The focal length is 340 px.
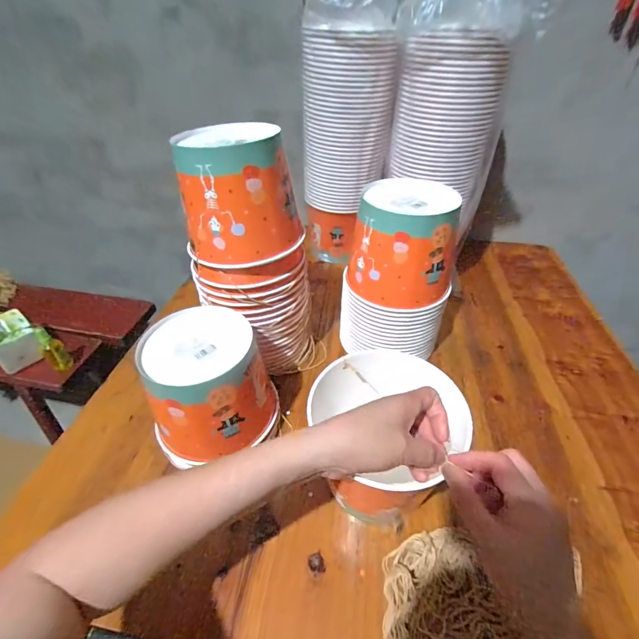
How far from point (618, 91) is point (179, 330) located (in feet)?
3.05

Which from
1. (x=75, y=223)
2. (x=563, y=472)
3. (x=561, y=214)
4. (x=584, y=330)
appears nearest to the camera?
(x=563, y=472)

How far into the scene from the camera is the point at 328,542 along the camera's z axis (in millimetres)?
386

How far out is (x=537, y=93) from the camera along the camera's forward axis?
705mm

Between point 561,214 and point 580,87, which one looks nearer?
point 580,87

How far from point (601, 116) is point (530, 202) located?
0.20 m

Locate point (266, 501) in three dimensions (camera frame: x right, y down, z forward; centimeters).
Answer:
(-6.3, 21.5, 40.6)

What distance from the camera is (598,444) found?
463 mm

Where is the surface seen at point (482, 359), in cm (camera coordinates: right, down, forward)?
(27.5, 6.8, 58.2)

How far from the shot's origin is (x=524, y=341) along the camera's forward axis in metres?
0.61

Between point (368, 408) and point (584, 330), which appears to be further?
point (584, 330)

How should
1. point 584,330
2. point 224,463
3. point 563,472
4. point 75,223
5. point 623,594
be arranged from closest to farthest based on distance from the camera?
point 224,463 < point 623,594 < point 563,472 < point 584,330 < point 75,223

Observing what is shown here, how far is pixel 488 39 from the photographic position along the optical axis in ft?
1.58

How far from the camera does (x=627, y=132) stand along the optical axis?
2.383ft

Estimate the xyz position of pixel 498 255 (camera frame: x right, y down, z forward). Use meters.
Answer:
(0.432, -0.155, 0.830)

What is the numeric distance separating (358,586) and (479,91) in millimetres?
687

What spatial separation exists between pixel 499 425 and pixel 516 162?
0.62 meters

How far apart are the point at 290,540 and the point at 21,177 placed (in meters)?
1.17

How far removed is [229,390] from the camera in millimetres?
379

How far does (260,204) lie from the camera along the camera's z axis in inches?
15.82

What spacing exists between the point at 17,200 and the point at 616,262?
1.66 m

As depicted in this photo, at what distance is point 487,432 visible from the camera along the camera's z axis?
48.3cm

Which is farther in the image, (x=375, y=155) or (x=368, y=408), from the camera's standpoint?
(x=375, y=155)
